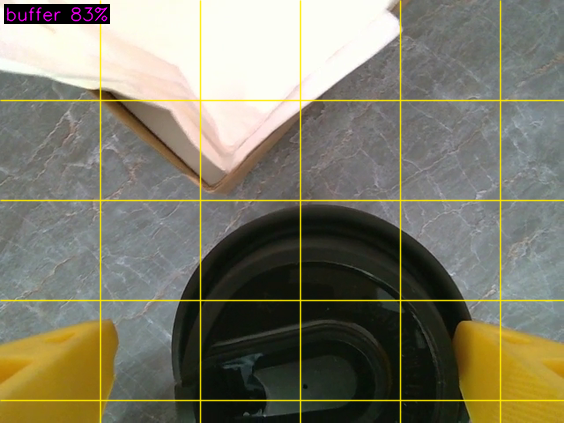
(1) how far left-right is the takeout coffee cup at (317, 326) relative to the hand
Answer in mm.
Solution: Right 9 millimetres.
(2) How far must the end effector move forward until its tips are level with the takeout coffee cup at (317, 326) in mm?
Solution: 5 millimetres.
